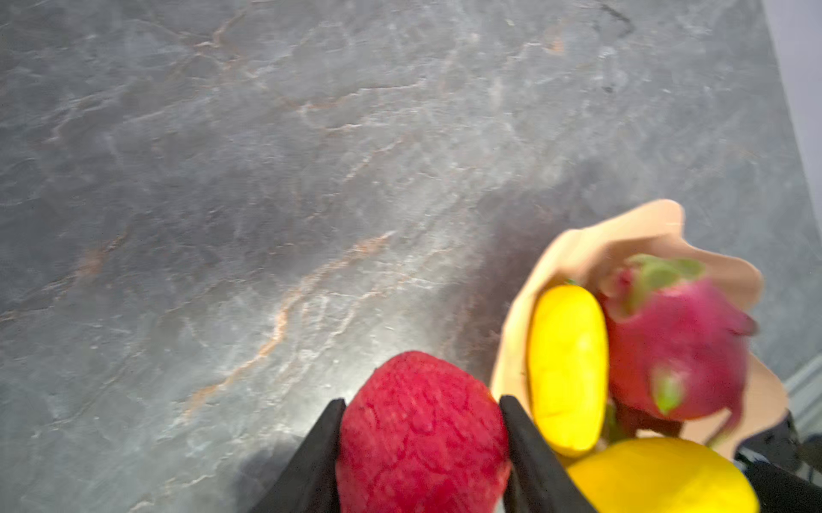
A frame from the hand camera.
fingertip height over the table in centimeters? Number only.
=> 12.4
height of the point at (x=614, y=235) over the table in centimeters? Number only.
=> 4.8
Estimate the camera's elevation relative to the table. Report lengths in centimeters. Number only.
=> 21.7
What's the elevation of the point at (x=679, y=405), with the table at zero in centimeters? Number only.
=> 8.2
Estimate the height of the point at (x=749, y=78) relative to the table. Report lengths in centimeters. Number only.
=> 0.0
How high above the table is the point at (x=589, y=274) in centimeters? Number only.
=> 2.9
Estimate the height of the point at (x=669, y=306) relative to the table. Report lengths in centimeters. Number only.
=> 8.3
